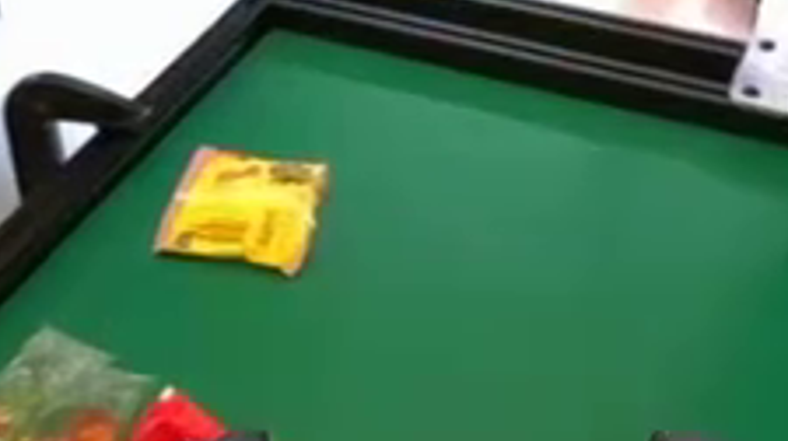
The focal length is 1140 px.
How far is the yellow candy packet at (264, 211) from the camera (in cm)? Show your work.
Physical size ≈ 7.0 cm
Edges: (178, 196), (312, 220)
Size in pixels = √((312 − 178)² + (220 − 196)²) = 136 px
Depth = focal length × physical size ÷ size in pixels = 1140 × 7.0 ÷ 136 = 58.7 cm
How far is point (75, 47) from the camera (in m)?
2.368
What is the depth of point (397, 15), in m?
0.688
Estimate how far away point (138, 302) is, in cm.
51.8
